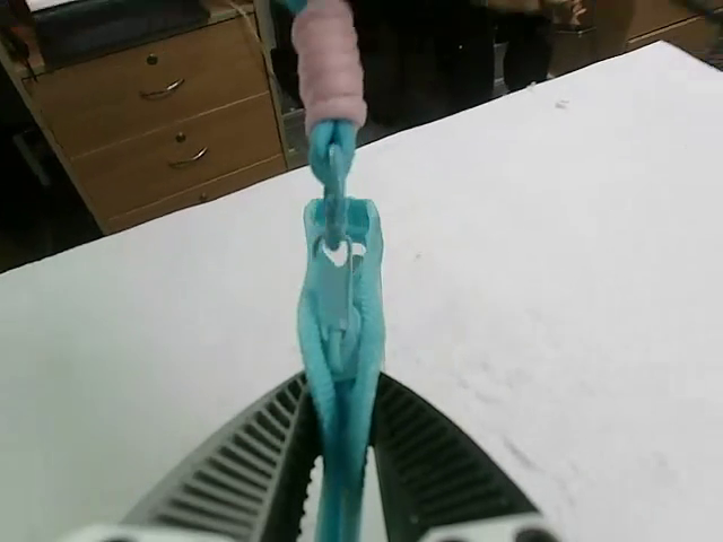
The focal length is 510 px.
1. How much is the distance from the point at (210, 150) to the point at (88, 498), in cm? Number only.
137.6
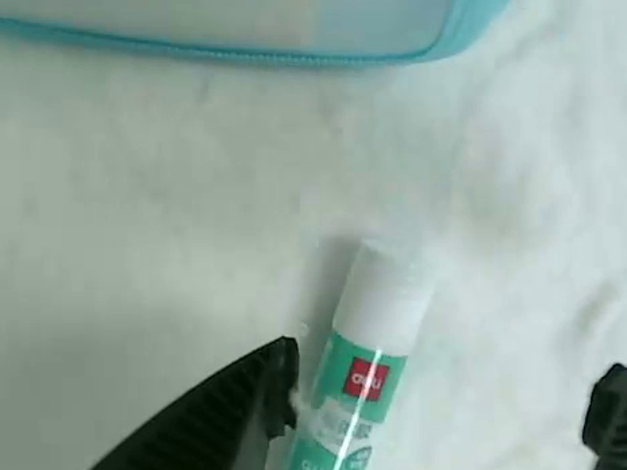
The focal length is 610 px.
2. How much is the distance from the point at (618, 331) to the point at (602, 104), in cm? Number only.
7.7
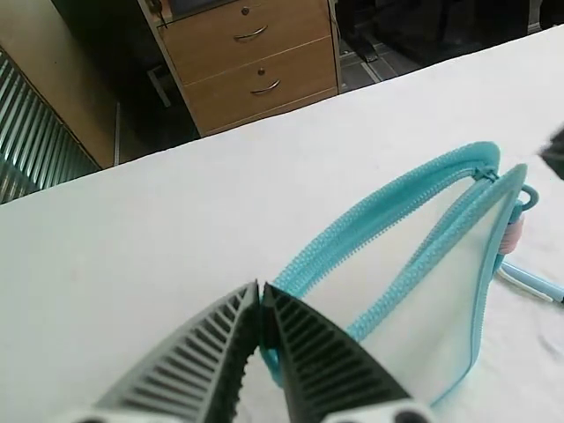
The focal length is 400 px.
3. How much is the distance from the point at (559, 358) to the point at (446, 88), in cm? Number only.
40.3
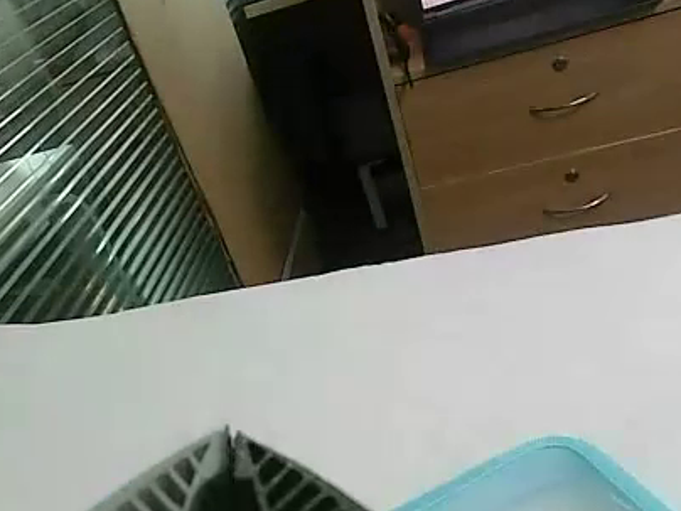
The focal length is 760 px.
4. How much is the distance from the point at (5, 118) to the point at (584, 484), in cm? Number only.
90.9
